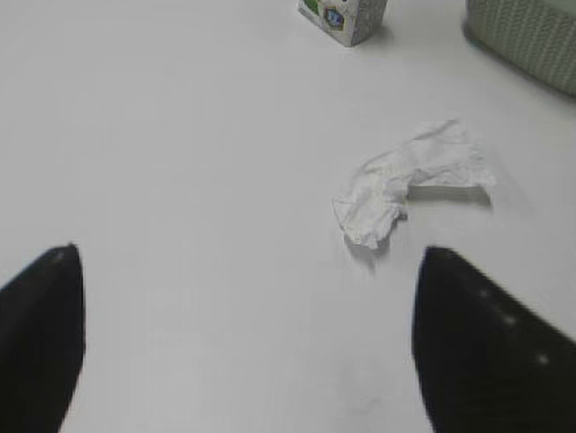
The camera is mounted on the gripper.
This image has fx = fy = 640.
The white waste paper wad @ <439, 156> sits 13.3 inches from the gripper's fingertips.
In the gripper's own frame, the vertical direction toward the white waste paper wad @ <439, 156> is down.
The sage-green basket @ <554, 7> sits 16.1 inches from the gripper's fingertips.
